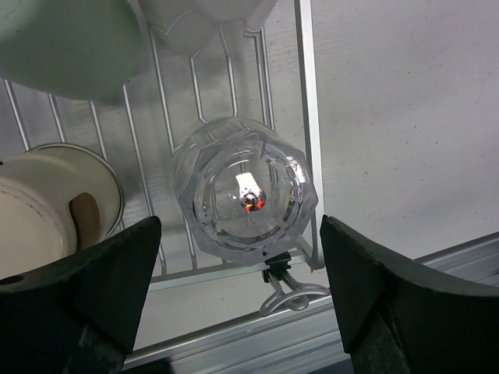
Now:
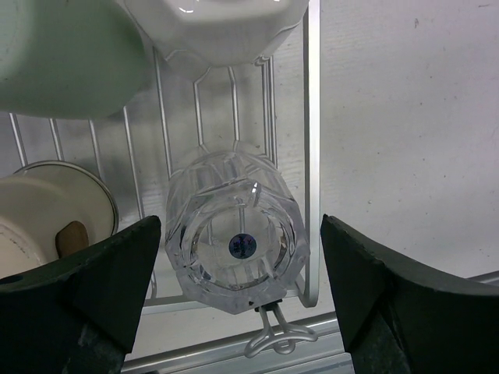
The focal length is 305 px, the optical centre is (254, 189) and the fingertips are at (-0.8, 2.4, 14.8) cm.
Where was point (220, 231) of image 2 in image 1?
[230, 185]
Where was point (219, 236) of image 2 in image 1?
[229, 189]
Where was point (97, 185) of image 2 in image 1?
[103, 165]
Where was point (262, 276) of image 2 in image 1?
[272, 228]
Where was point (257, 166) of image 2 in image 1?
[260, 125]
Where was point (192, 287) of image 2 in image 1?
[207, 241]
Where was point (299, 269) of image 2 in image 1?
[306, 224]
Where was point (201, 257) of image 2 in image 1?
[213, 211]
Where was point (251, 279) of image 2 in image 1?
[262, 231]
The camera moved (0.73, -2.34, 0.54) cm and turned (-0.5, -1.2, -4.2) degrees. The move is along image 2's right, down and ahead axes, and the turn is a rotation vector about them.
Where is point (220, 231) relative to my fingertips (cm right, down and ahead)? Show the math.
In image 1: (230, 185)
Lens distortion: small
With the camera's turn undone = (230, 185) rotated by (0.5, 1.2, 4.2) degrees = (237, 181)
Disparity in y = 181 − 231 = -50 px
Pixels from centre = 181 − 189 = -8 px
Depth = (focal length × move down − pixels from centre × move ahead) / disparity = (305 × (-2.34) − (-8) × 0.54) / (-50) = (-713.7 − (-4.32)) / (-50) = -709.38 / (-50) = 14.2 cm
Right of the camera = (x − centre x) × depth / focal length = (220 − 254) × 14.2 / 305 = -1.6 cm
Down from the camera = (y − centre y) × depth / focal length = (231 − 189) × 14.2 / 305 = 2.0 cm
From the fingertips = (right, down, depth) − fingertips = (-1.6, 2.0, 14.2) − (-0.8, 2.4, 14.8) = (-0.8, -0.4, -0.6) cm
Between the fingers? yes
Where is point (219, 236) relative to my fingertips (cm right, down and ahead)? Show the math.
In image 1: (229, 189)
Lens distortion: small
With the camera's turn undone = (229, 189) rotated by (0.5, 1.2, 4.2) degrees = (236, 185)
Disparity in y = 185 − 236 = -51 px
Pixels from centre = 185 − 189 = -4 px
Depth = (focal length × move down − pixels from centre × move ahead) / disparity = (305 × (-2.34) − (-4) × 0.54) / (-51) = (-713.7 − (-2.16)) / (-51) = -711.54 / (-51) = 14.0 cm
Right of the camera = (x − centre x) × depth / focal length = (219 − 254) × 14.0 / 305 = -1.6 cm
Down from the camera = (y − centre y) × depth / focal length = (236 − 189) × 14.0 / 305 = 2.2 cm
From the fingertips = (right, down, depth) − fingertips = (-1.6, 2.2, 14.0) − (-0.8, 2.4, 14.8) = (-0.8, -0.2, -0.8) cm
Between the fingers? yes
